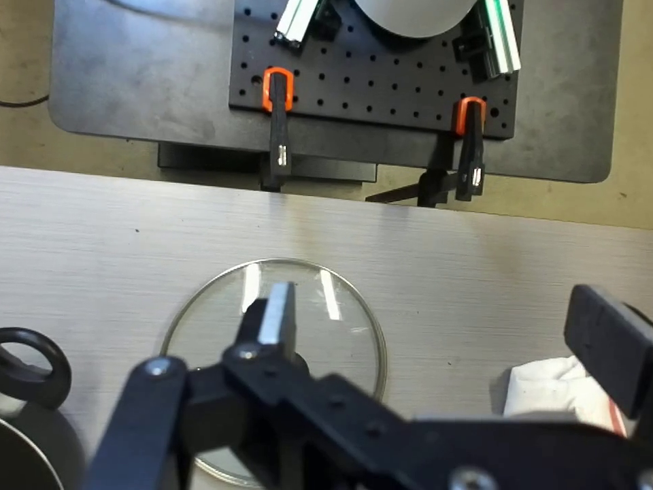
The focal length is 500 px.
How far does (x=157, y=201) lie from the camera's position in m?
0.530

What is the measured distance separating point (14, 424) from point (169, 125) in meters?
0.290

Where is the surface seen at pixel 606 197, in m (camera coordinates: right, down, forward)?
(0.923, -0.158, 1.633)

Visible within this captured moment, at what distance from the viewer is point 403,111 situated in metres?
0.515

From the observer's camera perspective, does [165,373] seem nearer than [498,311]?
Yes

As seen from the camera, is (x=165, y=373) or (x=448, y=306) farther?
(x=448, y=306)

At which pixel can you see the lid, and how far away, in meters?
(342, 347), 0.564 meters

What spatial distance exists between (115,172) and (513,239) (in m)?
1.100

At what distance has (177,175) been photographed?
4.350 ft

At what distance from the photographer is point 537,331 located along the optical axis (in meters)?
0.620

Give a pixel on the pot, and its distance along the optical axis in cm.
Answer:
(46, 436), 43.4 cm

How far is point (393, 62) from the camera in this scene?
1.679 feet

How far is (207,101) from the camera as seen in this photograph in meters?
0.490

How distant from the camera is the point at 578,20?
0.565m

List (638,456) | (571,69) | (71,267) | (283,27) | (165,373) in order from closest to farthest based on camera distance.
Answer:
(638,456)
(165,373)
(283,27)
(71,267)
(571,69)

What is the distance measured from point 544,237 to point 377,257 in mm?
217

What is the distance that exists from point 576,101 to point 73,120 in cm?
53.2

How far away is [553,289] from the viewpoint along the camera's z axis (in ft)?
2.042

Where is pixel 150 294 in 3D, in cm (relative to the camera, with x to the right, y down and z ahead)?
(-18.6, 5.2, 53.1)
